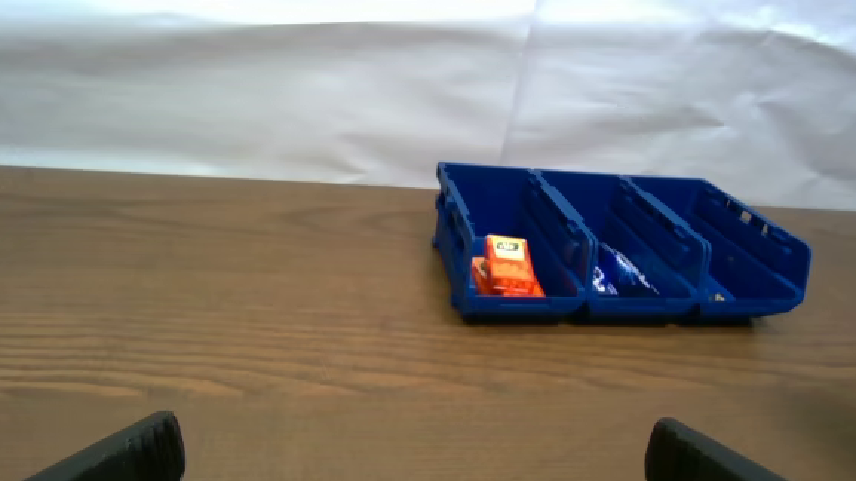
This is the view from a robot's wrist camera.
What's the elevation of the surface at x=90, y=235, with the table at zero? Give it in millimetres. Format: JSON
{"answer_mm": 0}

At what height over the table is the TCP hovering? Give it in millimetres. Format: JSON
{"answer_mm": 164}

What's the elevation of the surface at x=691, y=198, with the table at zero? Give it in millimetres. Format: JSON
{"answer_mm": 64}

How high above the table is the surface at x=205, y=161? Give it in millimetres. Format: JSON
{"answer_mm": 19}

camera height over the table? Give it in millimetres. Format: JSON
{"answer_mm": 246}

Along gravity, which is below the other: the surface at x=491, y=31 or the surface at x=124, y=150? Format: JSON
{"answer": "surface at x=124, y=150"}

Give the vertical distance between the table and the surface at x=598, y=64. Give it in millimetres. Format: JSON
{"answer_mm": 168}

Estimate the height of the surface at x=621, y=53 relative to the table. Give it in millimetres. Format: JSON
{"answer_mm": 182}

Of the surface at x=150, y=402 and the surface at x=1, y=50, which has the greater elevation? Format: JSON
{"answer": "surface at x=1, y=50"}

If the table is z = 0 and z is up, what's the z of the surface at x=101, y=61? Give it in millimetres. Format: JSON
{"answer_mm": 126}

